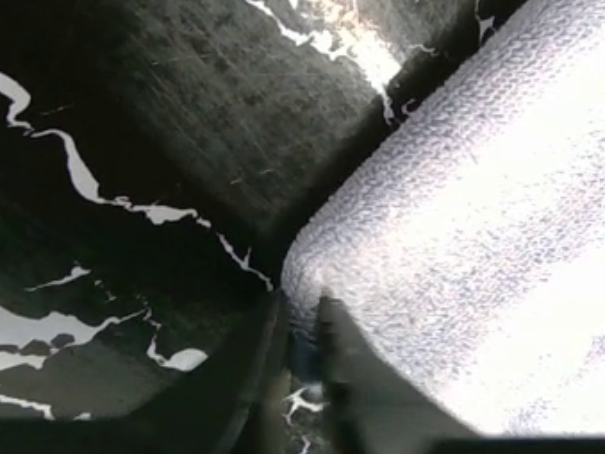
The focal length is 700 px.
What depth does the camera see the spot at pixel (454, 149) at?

137 mm

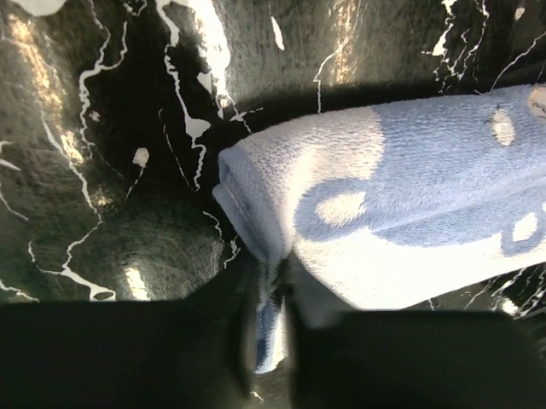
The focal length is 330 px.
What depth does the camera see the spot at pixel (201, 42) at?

98 mm

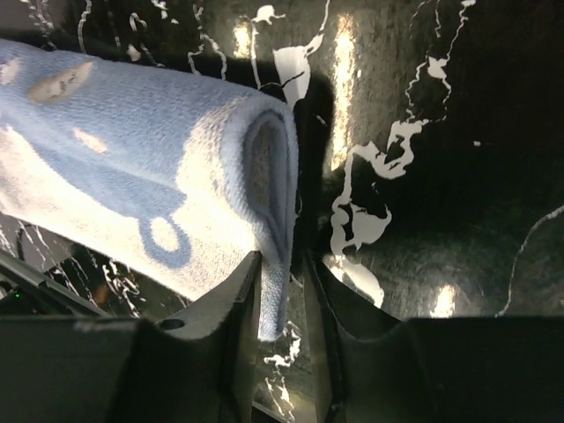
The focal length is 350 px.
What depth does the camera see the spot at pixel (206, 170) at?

110 mm

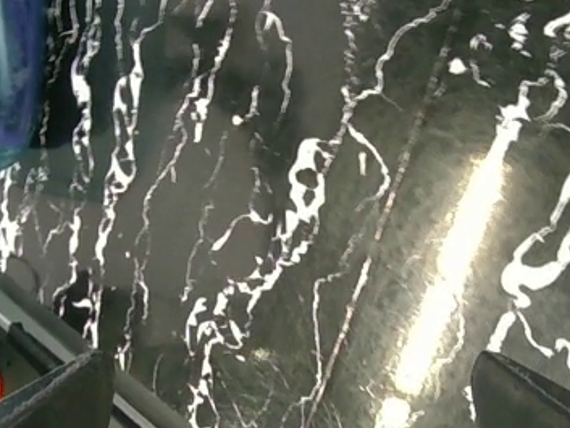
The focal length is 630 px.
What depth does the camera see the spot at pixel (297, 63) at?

354 mm

